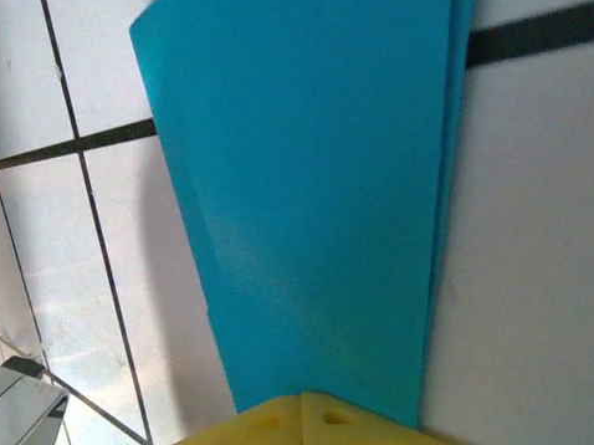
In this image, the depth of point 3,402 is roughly 4 inches.
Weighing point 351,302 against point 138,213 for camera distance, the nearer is point 351,302.
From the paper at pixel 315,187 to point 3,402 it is 3 inches.
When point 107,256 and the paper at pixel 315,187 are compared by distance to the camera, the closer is the paper at pixel 315,187.
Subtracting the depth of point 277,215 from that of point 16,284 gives 6 inches.
